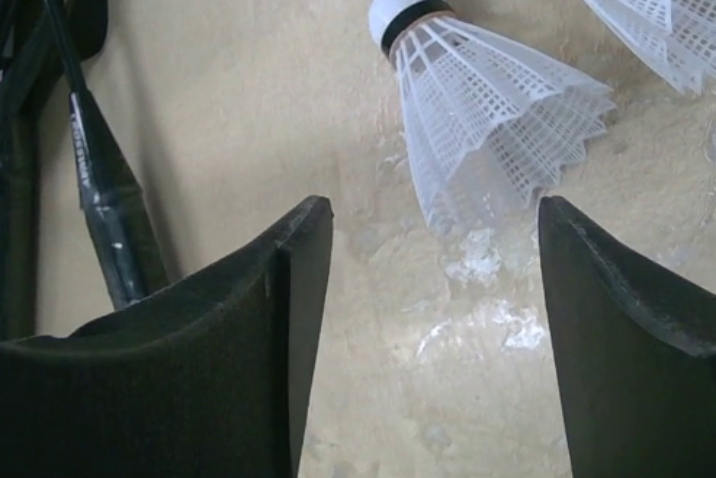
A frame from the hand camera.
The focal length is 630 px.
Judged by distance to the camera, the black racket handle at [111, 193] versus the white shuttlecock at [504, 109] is farther.
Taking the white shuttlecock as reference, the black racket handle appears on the left side in the photo.
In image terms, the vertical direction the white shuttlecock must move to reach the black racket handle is down.
